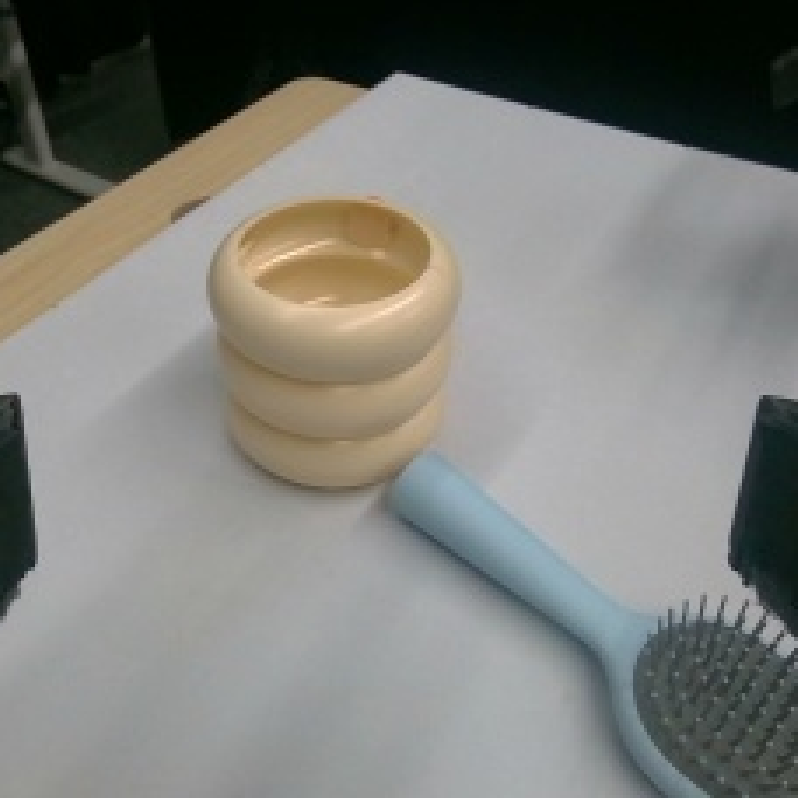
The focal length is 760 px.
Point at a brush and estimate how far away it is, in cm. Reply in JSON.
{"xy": [740, 719], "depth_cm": 24.4}
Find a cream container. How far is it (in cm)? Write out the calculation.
Pixel: (334, 278)
Endpoints: (332, 197), (332, 488)
Size in pixels = 488 - 197 = 291 px
Actual size: about 12.9 cm
Depth = focal length * actual size / size in pixels = 760 * 12.9 / 291 = 33.7 cm
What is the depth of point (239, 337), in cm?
29.5
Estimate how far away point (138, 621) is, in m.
0.298
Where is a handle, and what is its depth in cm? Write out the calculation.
Pixel: (435, 498)
Endpoints: (404, 473), (613, 643)
Size in pixels = sqrt((613 - 404)^2 + (643 - 473)^2) = 269 px
Actual size: about 10.0 cm
Depth = focal length * actual size / size in pixels = 760 * 10.0 / 269 = 28.3 cm
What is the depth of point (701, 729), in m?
0.242
